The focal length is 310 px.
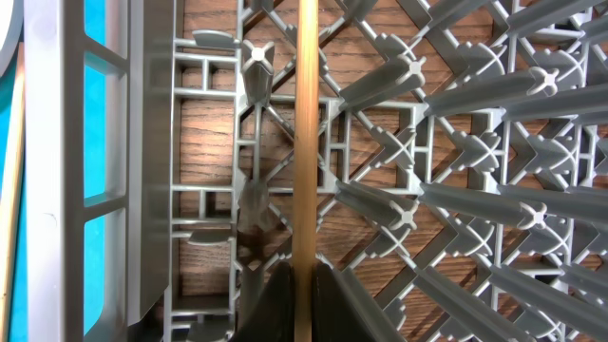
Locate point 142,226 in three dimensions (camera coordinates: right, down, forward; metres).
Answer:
(-0.067, 0.024, 0.129)

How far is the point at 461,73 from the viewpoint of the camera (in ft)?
0.621

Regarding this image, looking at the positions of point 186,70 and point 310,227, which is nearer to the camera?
point 310,227

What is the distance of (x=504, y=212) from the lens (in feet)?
0.396

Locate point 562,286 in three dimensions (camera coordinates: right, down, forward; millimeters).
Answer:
(177, 79, 206)

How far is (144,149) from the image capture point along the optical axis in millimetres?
132

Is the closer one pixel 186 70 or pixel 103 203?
pixel 103 203

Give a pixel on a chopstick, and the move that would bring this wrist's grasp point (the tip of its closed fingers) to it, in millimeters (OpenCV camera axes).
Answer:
(306, 142), offset (2, -43, 1)

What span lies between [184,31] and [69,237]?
13.7cm

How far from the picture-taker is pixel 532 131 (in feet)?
0.688

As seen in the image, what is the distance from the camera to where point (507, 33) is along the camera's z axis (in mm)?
187

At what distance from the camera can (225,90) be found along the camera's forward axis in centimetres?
16.8

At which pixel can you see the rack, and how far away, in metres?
(456, 95), 0.155 metres

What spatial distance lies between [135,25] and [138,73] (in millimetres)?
20

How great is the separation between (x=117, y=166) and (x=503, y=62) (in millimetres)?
224

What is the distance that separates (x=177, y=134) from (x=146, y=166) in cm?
4.4

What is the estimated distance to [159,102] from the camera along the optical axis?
14.7 centimetres

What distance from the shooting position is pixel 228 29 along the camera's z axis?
18.4 centimetres

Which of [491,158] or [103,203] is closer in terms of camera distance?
[103,203]
